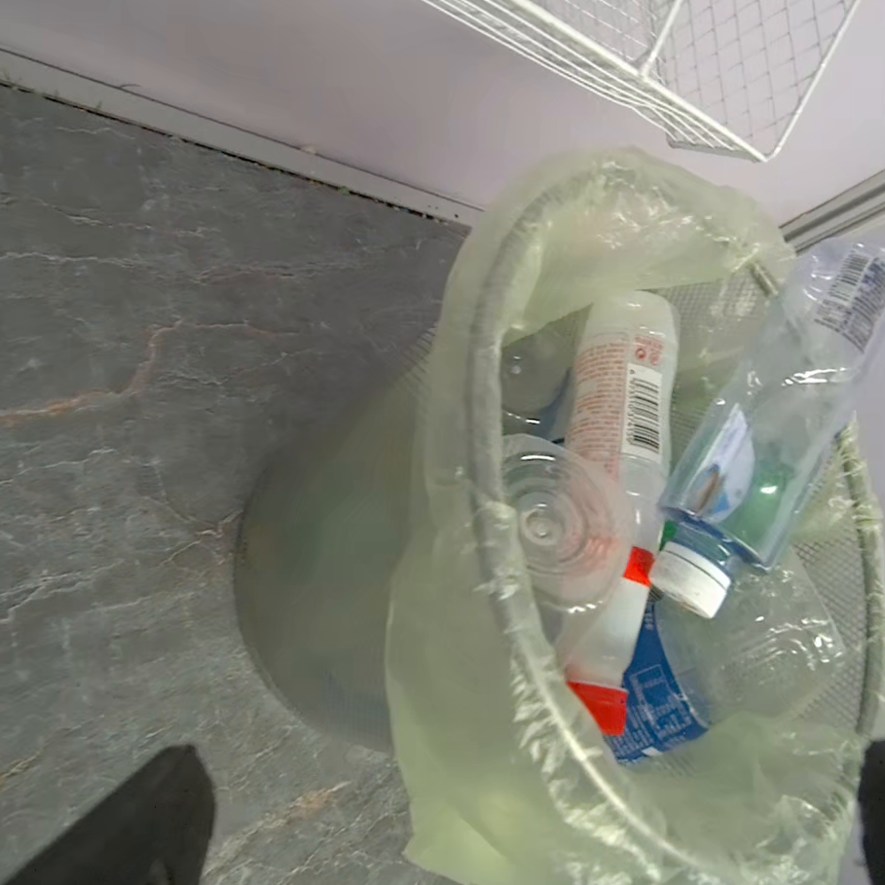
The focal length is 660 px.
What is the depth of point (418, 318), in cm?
54.7
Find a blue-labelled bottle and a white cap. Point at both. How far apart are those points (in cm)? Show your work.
Blue-labelled bottle: pixel (758, 452), depth ~ 30.7 cm
White cap: pixel (687, 577), depth ~ 28.7 cm
Offset across the image ~ 6.3 cm
Depth offset = 30.7 - 28.7 = 2.0 cm
Distance = sqrt(offset across the image**2 + depth offset**2) = sqrt(6.3**2 + 2.0**2) = 6.6 cm
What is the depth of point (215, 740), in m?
0.373
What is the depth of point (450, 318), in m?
0.227
